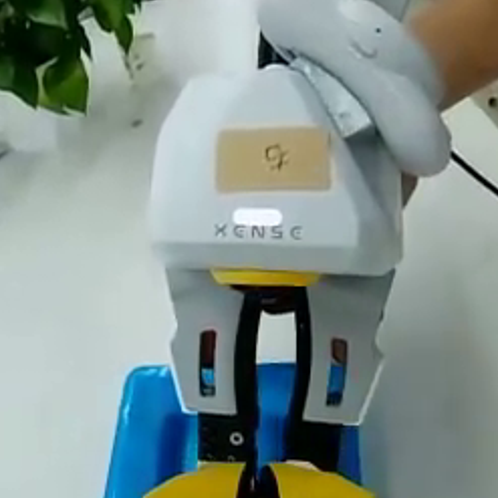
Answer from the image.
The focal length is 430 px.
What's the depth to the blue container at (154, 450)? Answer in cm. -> ~23.0 centimetres
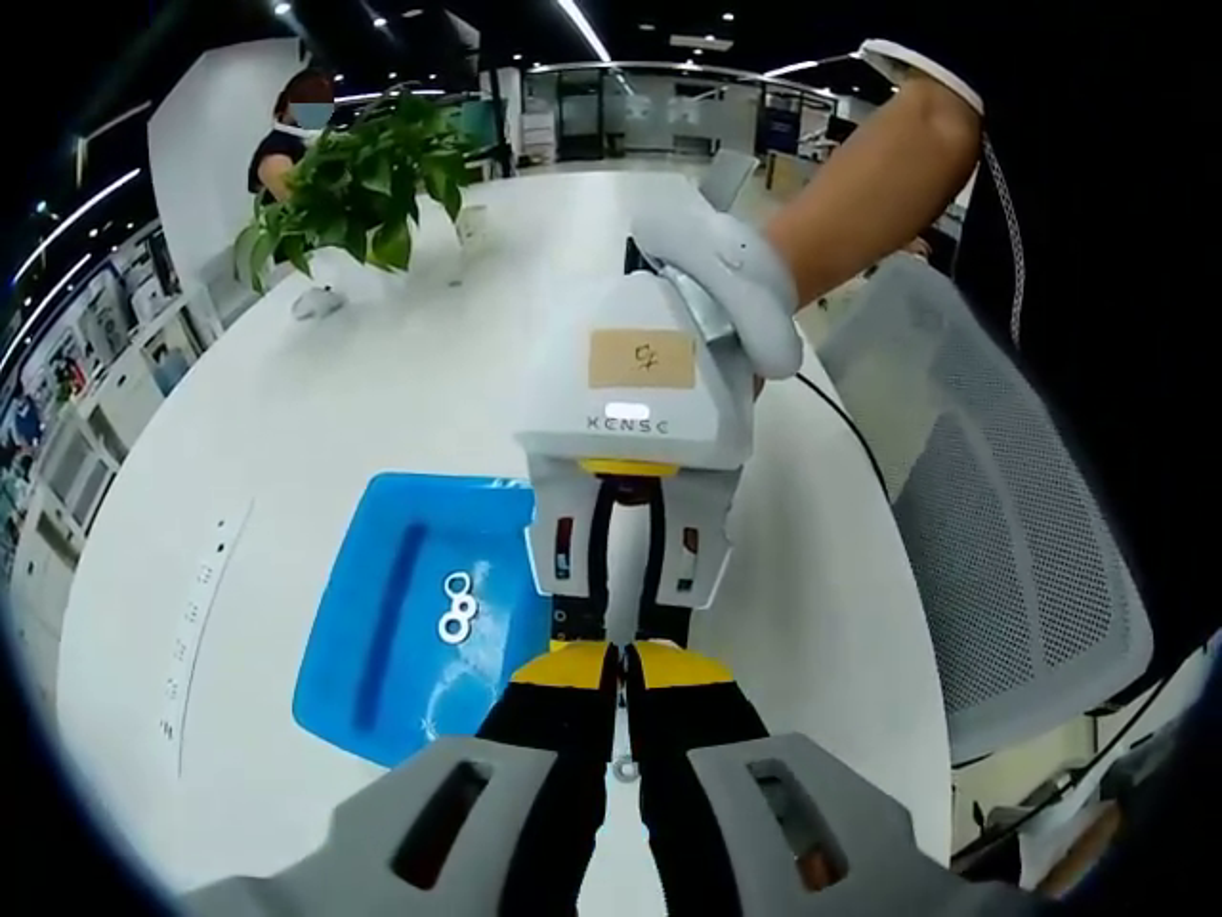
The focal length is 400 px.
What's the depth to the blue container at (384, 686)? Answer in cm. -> ~18.3 centimetres
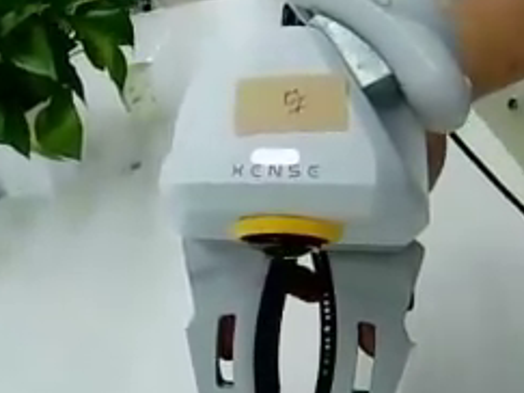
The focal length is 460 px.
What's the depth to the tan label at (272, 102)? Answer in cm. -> ~9.7 centimetres
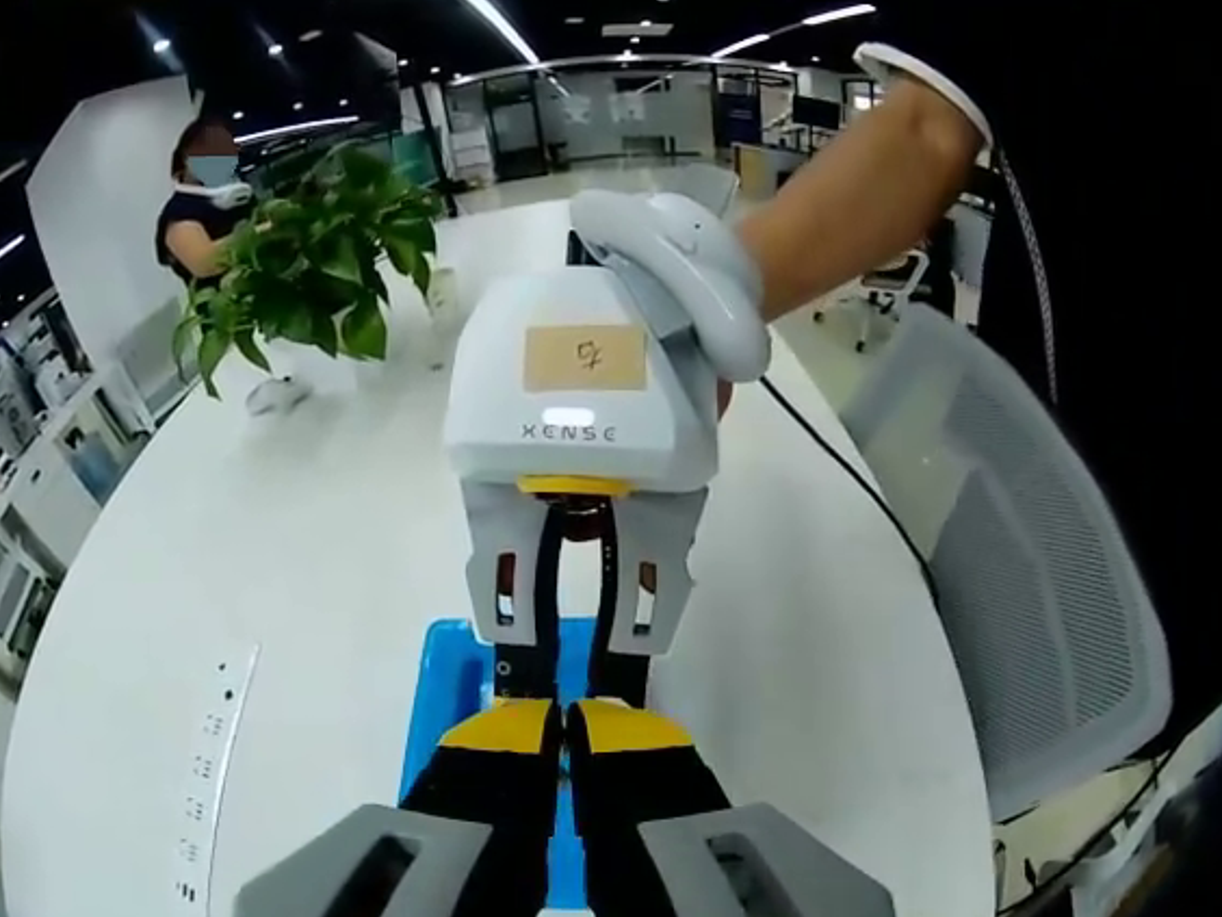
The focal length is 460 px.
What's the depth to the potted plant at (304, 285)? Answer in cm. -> ~43.2 centimetres
